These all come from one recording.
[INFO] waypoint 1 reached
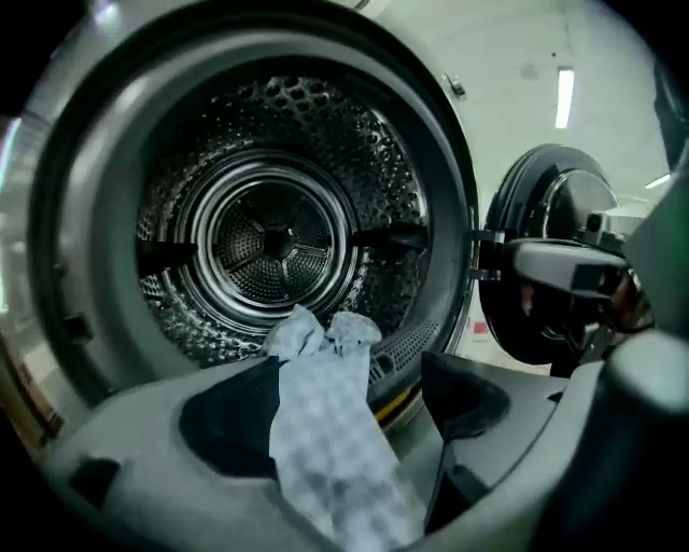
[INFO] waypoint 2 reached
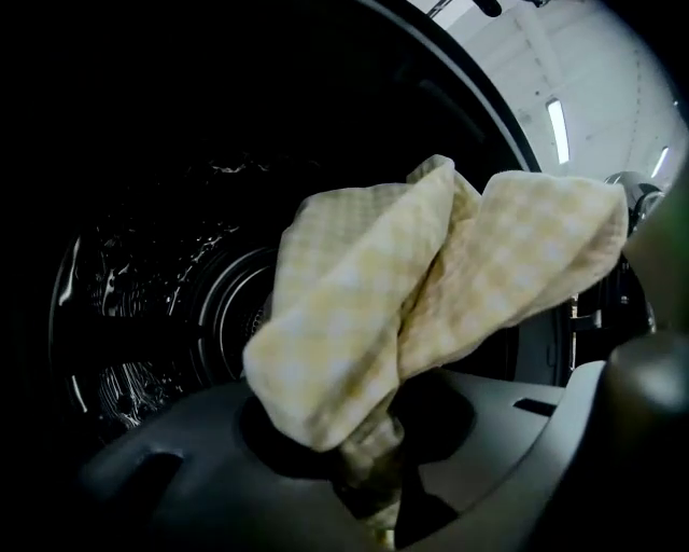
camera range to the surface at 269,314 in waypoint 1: 50.0cm
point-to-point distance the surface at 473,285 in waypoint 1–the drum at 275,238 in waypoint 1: 53.1cm
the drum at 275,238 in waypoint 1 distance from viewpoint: 48.4cm
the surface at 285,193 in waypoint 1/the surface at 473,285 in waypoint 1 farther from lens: the surface at 285,193 in waypoint 1
